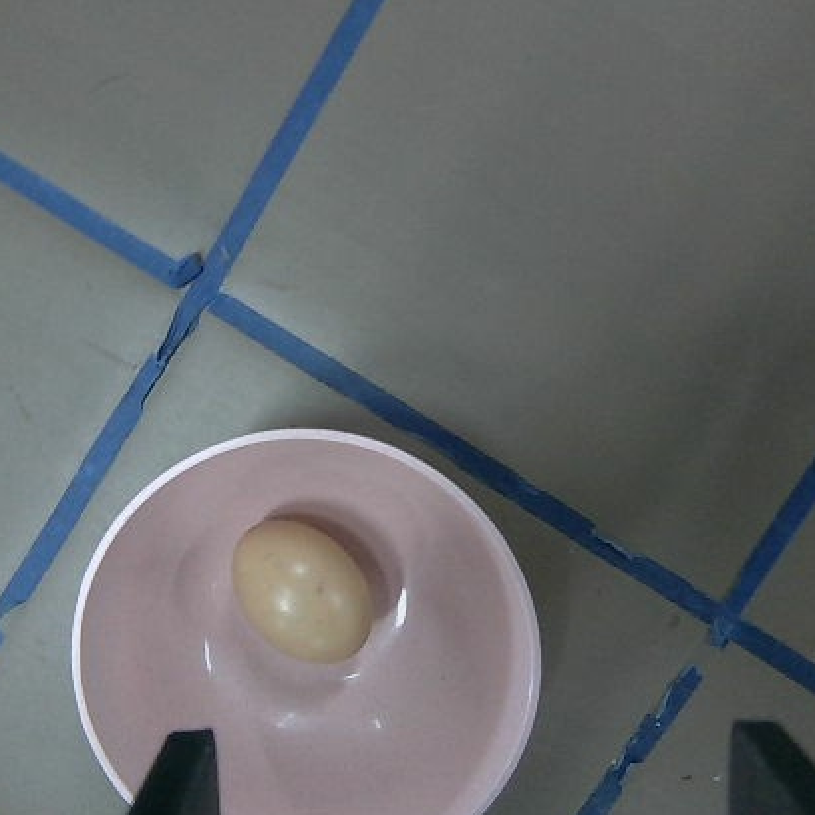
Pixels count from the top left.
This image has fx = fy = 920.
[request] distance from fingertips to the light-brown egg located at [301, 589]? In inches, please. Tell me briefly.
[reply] The separation between the fingertips and the light-brown egg located at [301, 589] measures 6.7 inches.
